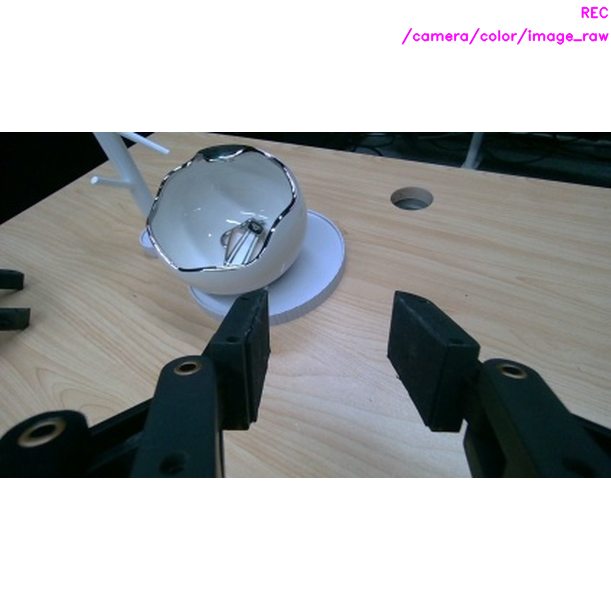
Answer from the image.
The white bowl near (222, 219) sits 33 cm from the camera.
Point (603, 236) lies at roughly 30 cm from the camera.
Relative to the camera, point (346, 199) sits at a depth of 40 cm.
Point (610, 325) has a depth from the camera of 24 cm.
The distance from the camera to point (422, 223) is 35 cm.
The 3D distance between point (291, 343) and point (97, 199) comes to 44 cm.
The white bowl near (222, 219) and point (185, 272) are 10 cm apart.
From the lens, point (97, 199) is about 49 cm away.
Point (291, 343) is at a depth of 27 cm.
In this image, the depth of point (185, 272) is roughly 25 cm.
